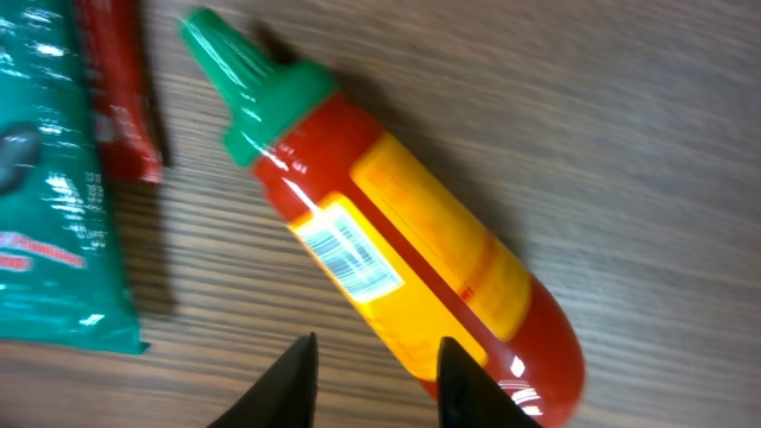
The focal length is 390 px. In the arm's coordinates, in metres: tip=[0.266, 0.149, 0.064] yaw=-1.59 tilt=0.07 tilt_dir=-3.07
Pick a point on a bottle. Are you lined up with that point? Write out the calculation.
Bottle: pixel (434, 283)
Spot straight below the gripper: (376, 286)
Offset right in the picture ≈ 0.018 m
Offset up in the picture ≈ 0.002 m
Picture right, in the arm's axes = (cos(yaw), sin(yaw)) = (cos(-1.59), sin(-1.59)) = (-0.019, -1.000)
Picture up, in the arm's axes = (-sin(yaw), cos(yaw)) = (1.000, -0.019)
Move = offset right × picture right + offset up × picture up = 0.018 × (-0.019, -1.000) + 0.002 × (1.000, -0.019) = (0.002, -0.018) m
New position = tip + move = (0.266, 0.149) + (0.002, -0.018) = (0.268, 0.131) m
Length of the move = √(0.002² + (-0.018)²) = 0.018 m
Lined up (within 0.02 m)? 0.018 < 0.02, so yes
